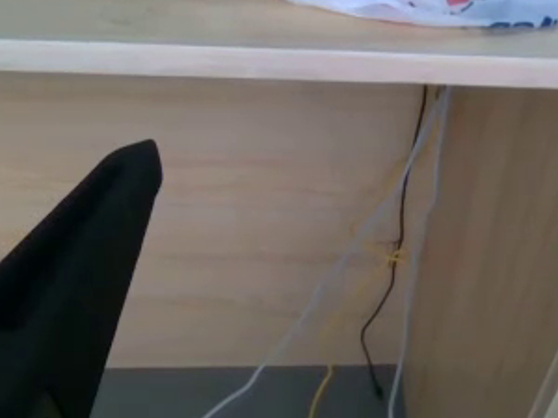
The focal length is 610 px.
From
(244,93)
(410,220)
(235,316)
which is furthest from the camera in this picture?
(235,316)

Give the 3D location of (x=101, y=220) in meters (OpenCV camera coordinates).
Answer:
(-0.029, 0.002, 0.105)

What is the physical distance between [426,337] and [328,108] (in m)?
0.405

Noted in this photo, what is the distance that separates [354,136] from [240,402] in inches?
23.72

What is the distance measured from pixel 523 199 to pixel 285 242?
53.5cm

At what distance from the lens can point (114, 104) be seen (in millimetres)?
897

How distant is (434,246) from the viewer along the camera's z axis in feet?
3.019

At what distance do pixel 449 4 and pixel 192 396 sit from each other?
103.9cm

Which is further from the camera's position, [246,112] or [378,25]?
[246,112]

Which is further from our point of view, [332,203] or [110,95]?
[332,203]

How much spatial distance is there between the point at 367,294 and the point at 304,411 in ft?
0.887

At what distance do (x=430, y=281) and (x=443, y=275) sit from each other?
77 millimetres

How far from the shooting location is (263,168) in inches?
37.58

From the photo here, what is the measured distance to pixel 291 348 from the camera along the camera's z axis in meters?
1.234

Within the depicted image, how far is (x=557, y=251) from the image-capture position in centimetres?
50.8

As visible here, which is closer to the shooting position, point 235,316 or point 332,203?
point 332,203

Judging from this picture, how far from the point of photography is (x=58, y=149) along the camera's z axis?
0.953 m

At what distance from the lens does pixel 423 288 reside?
39.14 inches

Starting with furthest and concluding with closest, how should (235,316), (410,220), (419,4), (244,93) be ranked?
(235,316), (410,220), (244,93), (419,4)

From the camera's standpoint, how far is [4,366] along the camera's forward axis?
0.079 meters

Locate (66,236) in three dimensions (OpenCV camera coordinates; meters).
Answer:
(-0.034, 0.004, 0.103)

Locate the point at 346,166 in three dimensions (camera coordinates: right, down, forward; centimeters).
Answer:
(10.7, -6.7, 94.1)

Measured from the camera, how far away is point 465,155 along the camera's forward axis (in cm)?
75.4
